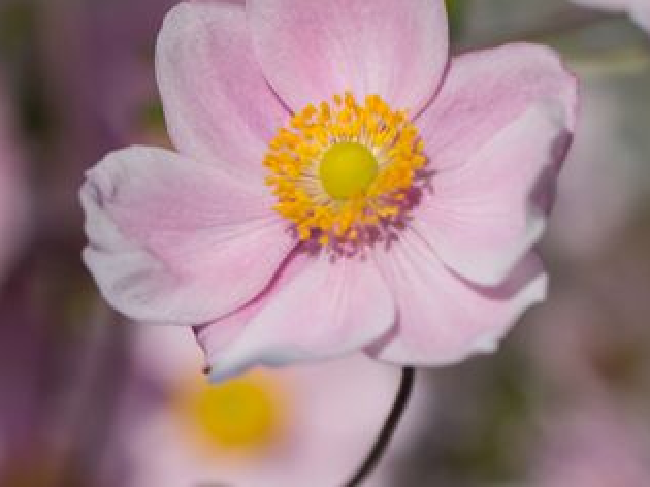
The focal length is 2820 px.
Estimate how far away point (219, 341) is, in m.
0.321
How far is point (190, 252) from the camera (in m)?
0.329
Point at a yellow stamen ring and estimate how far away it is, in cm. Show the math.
Location: (343, 168)
Edges: (277, 203), (417, 131)
Size in pixels = √((417 - 277)² + (203 - 131)²) = 157 px
Physical size ≈ 1.9 cm
Depth = focal length × physical size / size in pixels = 2820 × 1.9 / 157 = 34.1 cm
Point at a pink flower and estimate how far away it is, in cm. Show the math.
Location: (335, 172)
Edges: (91, 242), (574, 98)
Size in pixels = √((574 - 91)² + (242 - 98)²) = 504 px
Physical size ≈ 5.9 cm
Depth = focal length × physical size / size in pixels = 2820 × 5.9 / 504 = 33.0 cm
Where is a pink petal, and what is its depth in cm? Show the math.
Location: (494, 157)
Edges: (465, 275), (523, 46)
Size in pixels = √((523 - 465)² + (275 - 46)²) = 236 px
Physical size ≈ 2.7 cm
Depth = focal length × physical size / size in pixels = 2820 × 2.7 / 236 = 32.3 cm
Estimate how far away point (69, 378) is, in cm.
46.0
